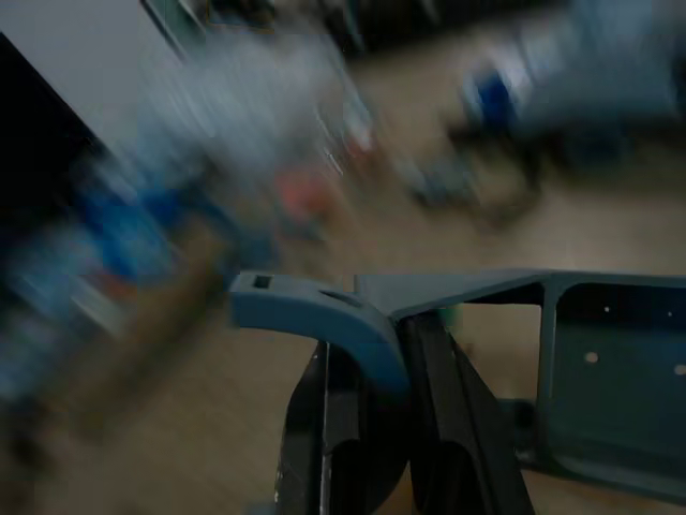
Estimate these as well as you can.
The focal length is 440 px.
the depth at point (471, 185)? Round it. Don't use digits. thirty-seven centimetres
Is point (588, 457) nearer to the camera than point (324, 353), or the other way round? point (324, 353)
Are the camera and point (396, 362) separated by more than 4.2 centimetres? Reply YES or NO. YES
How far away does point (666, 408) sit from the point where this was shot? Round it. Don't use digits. eleven centimetres
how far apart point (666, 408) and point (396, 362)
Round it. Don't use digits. eight centimetres
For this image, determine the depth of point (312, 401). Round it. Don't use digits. seven centimetres
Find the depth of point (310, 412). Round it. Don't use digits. seven centimetres
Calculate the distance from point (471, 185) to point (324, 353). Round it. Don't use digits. thirty-two centimetres
